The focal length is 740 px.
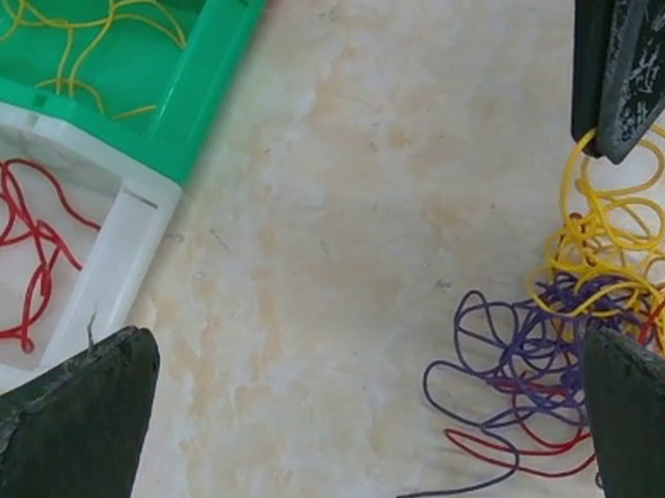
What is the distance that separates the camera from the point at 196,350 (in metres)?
0.38

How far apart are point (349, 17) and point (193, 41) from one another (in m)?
0.10

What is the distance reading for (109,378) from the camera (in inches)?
4.98

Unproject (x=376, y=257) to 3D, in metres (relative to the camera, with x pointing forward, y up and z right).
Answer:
(0.379, -0.004, 0.023)

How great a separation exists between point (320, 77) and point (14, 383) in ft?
0.73

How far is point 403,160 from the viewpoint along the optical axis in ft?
1.29

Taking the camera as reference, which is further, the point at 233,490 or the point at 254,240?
the point at 254,240

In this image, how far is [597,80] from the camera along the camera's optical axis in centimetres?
19.5

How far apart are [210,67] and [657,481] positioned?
1.075 ft

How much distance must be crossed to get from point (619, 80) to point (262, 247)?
0.770ft

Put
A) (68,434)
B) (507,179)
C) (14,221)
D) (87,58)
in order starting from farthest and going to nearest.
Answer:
(87,58)
(14,221)
(507,179)
(68,434)

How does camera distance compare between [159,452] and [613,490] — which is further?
[159,452]

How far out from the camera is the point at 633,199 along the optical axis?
1.193 feet

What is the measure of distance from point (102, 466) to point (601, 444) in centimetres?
8.9

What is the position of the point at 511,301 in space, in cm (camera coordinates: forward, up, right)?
(36.1, -2.6, 8.9)

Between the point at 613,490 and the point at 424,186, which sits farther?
the point at 424,186

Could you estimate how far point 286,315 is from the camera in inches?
14.87

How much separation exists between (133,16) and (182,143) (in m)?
0.11

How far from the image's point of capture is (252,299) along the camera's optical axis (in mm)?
383

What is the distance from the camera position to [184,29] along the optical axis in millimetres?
432

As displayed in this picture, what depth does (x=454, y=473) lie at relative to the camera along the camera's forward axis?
1.122ft

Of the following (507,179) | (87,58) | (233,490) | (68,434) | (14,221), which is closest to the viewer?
(68,434)

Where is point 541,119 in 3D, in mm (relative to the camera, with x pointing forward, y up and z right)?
(386, 69, 111)
